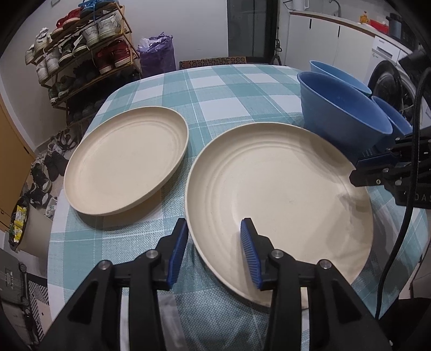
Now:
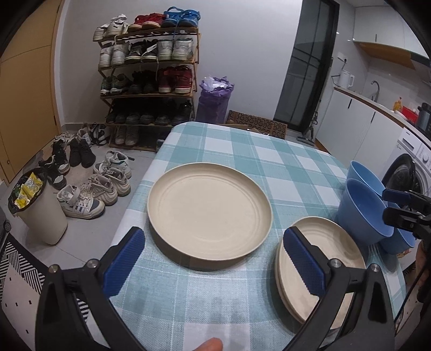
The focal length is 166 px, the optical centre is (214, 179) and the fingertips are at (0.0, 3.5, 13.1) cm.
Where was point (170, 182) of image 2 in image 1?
[90, 148]
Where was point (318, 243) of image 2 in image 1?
[277, 159]
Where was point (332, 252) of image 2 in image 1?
[302, 168]
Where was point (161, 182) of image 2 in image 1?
[79, 152]
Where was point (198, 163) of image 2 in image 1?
[113, 117]
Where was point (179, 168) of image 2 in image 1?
[95, 131]
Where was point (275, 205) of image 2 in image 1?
[208, 126]
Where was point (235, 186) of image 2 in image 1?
[154, 123]
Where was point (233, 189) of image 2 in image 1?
[152, 127]
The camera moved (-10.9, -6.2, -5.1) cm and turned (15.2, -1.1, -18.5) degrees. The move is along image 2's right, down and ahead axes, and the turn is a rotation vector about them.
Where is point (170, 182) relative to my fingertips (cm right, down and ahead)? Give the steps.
Same point in image 1: (90, 148)
Lens distortion: too large to triangulate
Depth by eye: about 28.6 cm
Right of the camera = (x - centre x) * depth / focal length = (170 - 214) * 28.6 / 166 = -7.6 cm
Down from the camera = (y - centre y) * depth / focal length = (182 - 179) * 28.6 / 166 = 0.5 cm
From the fingertips = (right, down, depth) - fingertips = (-7.6, 0.5, 28.6) - (0.0, 3.5, 13.1) = (-7.6, -3.0, 15.5) cm
Between the fingers? no
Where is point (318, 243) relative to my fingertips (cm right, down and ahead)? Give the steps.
Same point in image 1: (277, 159)
Lens distortion: too large to triangulate
Depth by eye: about 23.4 cm
Right of the camera: about 18.4 cm
Down from the camera: about 11.4 cm
From the fingertips = (right, down, depth) - fingertips = (18.4, 11.4, 23.4) - (0.0, 3.5, 13.1) = (18.4, 7.9, 10.3) cm
Between the fingers? no
